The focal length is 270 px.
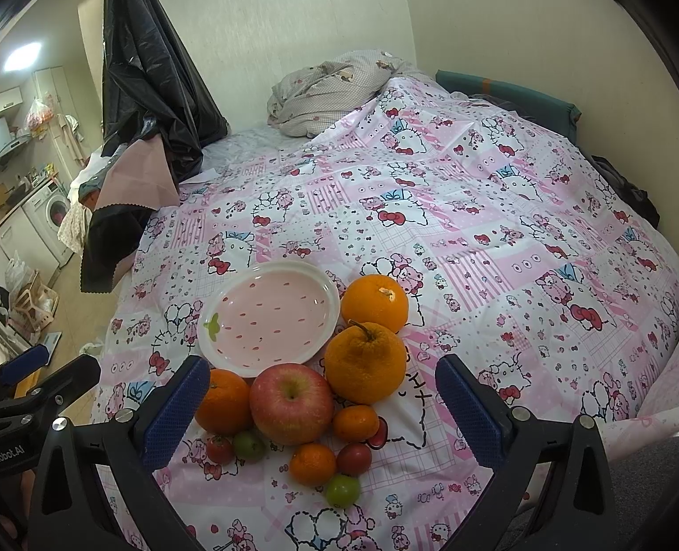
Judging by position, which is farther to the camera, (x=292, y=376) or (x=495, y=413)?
(x=292, y=376)

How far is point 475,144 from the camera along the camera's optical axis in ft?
1.928

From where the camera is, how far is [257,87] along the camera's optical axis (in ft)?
4.323

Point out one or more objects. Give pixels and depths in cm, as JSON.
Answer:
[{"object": "empty pink strawberry-pattern plate", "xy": [268, 317], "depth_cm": 37.5}, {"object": "red apple", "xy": [292, 403], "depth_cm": 22.0}, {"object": "stem", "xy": [360, 326], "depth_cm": 24.0}]

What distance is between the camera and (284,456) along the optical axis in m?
0.230

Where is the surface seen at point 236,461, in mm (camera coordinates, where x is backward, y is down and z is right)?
(-223, 197, -106)

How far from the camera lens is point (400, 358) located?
24.3 centimetres

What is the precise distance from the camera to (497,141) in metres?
0.563

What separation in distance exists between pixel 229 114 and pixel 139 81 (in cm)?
87.6

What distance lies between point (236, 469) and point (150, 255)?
1.626 ft

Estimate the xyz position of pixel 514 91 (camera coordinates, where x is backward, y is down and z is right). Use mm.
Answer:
(-740, -745, 725)

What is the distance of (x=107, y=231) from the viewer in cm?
43.6

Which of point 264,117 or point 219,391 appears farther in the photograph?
point 264,117

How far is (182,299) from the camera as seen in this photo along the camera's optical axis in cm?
40.7

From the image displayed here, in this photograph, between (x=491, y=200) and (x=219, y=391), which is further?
(x=491, y=200)

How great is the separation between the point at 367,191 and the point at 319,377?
0.433m

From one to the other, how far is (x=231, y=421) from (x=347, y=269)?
275 millimetres

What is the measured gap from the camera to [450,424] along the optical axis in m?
0.230
